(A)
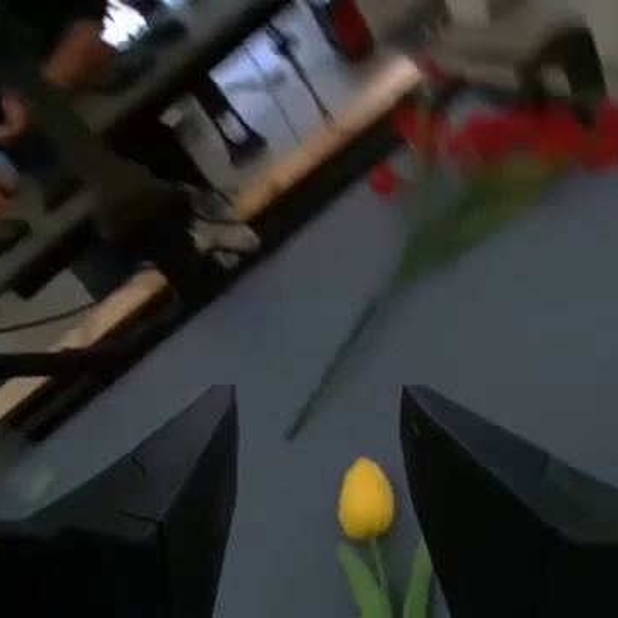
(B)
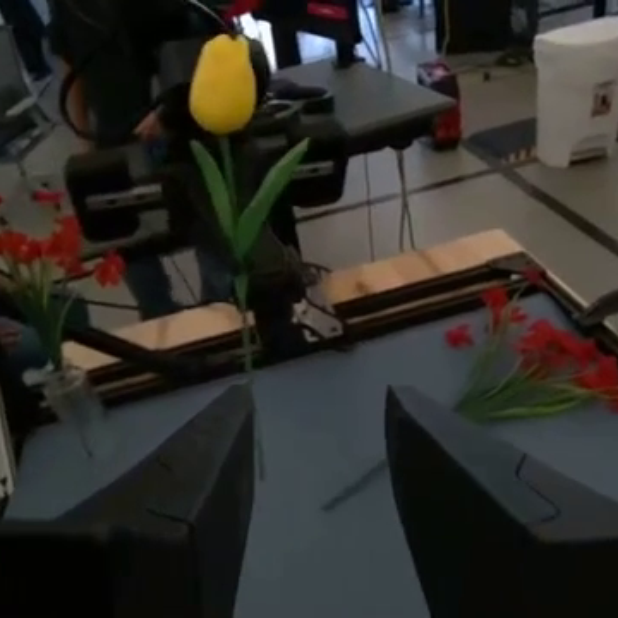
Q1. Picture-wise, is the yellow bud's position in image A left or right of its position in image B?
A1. right

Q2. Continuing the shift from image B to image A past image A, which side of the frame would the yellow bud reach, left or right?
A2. right

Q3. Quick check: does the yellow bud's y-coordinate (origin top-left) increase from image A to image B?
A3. no

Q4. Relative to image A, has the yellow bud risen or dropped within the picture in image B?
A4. risen

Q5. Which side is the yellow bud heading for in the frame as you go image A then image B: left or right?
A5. left

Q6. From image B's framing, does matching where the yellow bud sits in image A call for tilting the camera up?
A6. yes

